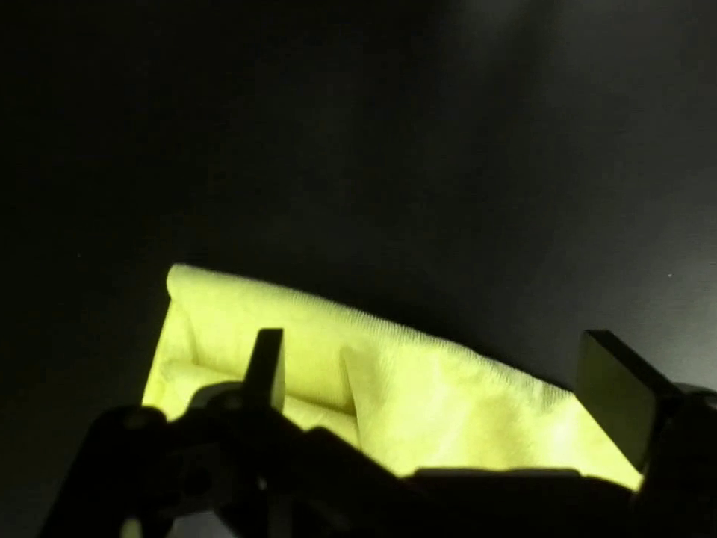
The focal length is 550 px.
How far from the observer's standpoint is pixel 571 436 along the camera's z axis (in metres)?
0.30

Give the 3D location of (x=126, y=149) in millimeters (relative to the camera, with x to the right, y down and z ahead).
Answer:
(-145, -74, 335)

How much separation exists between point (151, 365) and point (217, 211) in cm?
11.3

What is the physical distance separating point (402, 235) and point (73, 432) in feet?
0.88

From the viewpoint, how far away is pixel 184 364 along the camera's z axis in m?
0.34

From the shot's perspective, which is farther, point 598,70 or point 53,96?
point 53,96

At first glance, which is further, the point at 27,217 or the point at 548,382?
the point at 27,217

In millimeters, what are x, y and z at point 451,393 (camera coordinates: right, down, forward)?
(51, 69, 308)

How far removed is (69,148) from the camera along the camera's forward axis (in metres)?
0.34

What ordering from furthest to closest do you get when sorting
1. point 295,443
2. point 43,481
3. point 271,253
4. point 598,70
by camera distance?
point 43,481 > point 271,253 > point 598,70 > point 295,443

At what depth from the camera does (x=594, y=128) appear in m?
0.28

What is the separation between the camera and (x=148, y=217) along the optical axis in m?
0.34

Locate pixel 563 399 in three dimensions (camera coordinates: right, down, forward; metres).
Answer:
(0.109, 0.070, 0.299)

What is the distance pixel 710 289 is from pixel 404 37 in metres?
0.20

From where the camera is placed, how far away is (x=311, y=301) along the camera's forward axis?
0.31 metres

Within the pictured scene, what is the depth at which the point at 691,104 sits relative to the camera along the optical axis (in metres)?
0.28

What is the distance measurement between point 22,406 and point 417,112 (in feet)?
1.10

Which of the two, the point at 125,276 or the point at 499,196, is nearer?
the point at 499,196

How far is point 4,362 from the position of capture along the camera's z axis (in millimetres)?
376

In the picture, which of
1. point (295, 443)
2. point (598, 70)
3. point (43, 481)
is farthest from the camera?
point (43, 481)

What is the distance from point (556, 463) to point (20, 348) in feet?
1.16

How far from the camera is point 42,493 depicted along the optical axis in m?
0.39

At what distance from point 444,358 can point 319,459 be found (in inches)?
8.79
